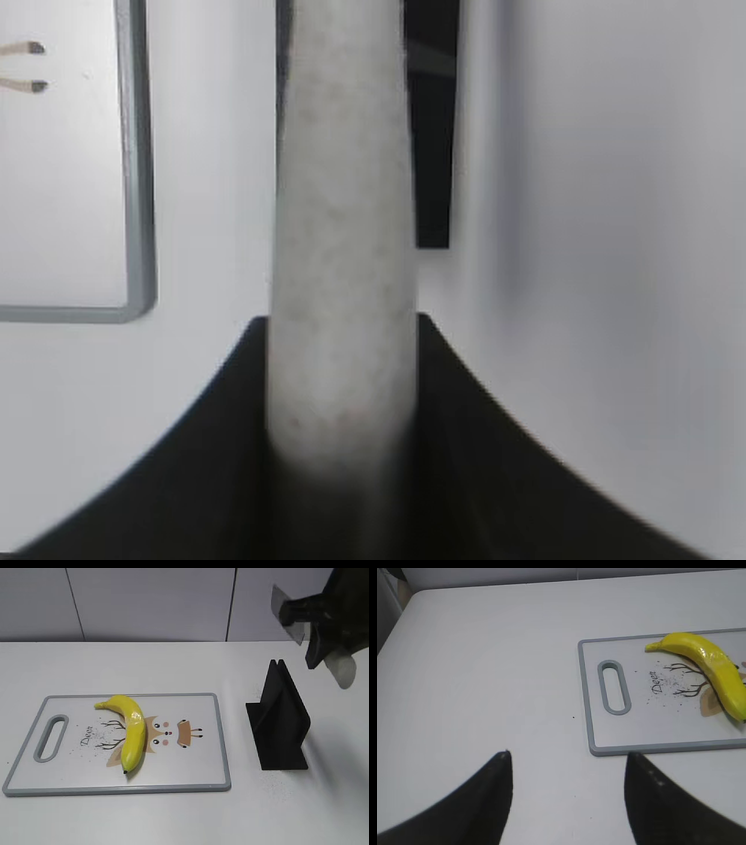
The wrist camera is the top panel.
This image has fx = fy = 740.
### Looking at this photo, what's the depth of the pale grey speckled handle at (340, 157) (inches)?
The camera is 3.5 inches from the pale grey speckled handle at (340, 157).

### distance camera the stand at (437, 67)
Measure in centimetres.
Depth: 29.1 centimetres.

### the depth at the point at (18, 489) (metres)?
Its depth is about 0.365 metres.

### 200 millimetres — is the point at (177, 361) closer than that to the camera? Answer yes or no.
No

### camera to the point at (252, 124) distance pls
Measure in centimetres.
The depth is 31.9 centimetres.

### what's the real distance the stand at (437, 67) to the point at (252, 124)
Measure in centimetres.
approx 8.5 centimetres

